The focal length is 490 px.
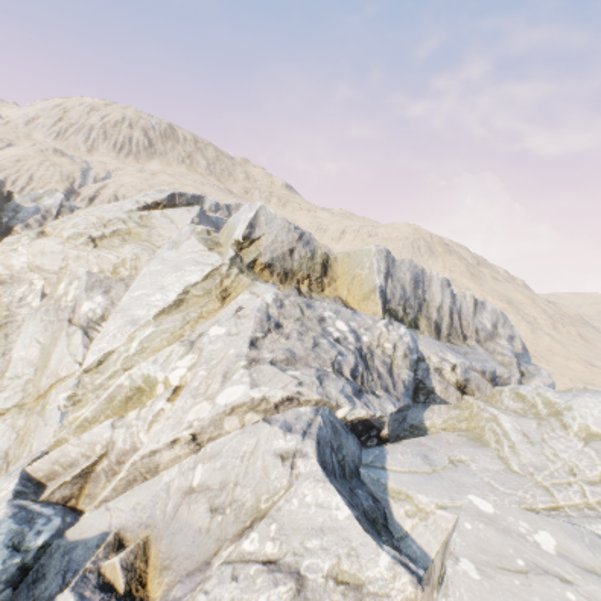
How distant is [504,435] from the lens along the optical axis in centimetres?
1271

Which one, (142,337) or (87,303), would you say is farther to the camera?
(87,303)

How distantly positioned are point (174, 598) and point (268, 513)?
182cm

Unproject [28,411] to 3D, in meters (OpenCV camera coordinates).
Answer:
(-11.85, 4.91, 22.34)

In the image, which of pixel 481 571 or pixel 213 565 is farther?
pixel 213 565

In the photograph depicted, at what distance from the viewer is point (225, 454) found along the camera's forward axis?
9.89 m

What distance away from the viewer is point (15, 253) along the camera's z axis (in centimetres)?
3071

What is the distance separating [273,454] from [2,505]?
6657 millimetres

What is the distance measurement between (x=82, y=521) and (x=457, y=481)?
8152mm

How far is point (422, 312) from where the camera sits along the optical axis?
79.8 ft

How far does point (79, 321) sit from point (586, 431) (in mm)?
21354

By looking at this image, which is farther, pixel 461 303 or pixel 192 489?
pixel 461 303

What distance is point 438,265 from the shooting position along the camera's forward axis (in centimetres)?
7009

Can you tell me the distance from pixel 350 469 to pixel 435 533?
93.5 inches

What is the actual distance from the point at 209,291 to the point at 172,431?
11.4m

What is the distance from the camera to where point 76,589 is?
801 centimetres

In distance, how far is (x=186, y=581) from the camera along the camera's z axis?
795cm

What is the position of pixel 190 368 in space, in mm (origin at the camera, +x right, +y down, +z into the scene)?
(-2886, 1858, 13342)

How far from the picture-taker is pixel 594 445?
430 inches

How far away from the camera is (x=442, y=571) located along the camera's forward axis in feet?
19.2

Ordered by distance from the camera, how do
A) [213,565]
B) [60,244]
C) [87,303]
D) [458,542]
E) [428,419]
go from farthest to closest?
[60,244]
[87,303]
[428,419]
[213,565]
[458,542]

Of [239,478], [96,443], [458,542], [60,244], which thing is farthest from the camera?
[60,244]

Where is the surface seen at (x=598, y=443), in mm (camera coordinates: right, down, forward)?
(7036, 3379, 10966)
